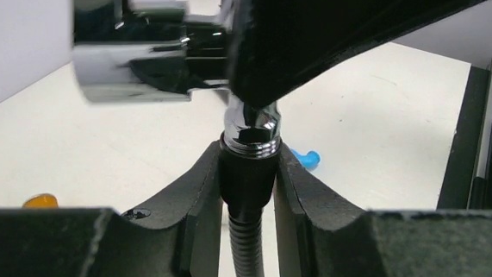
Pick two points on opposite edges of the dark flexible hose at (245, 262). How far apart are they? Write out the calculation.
Actual span ≈ 1.2 cm
Endpoints: (235, 263), (262, 261)
Span in pixels = √((262 - 235)² + (263 - 261)²) = 27 px
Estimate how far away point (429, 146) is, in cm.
50.5
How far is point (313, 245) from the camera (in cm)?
5.4
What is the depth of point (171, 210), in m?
0.077
